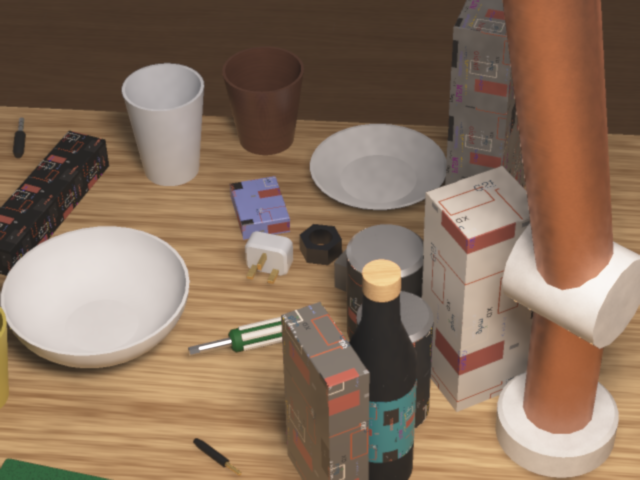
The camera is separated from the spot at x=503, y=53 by 1.28 meters.
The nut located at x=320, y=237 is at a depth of 1.48 meters.
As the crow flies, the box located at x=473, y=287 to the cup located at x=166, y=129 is 0.44 meters.
